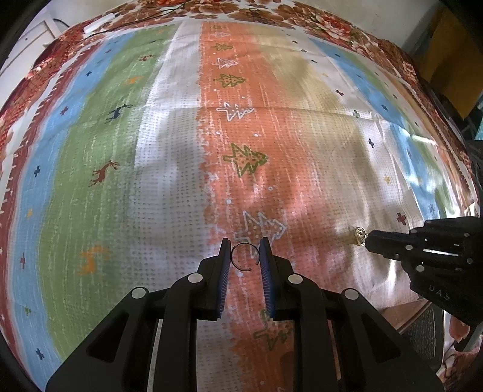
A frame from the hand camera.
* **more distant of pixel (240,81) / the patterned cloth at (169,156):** pixel (240,81)
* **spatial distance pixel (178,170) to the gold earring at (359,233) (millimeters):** 186
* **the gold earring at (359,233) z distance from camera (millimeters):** 162
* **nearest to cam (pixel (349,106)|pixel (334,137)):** pixel (334,137)
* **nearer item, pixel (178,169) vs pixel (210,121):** pixel (178,169)
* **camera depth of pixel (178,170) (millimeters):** 154
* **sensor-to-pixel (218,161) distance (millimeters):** 165
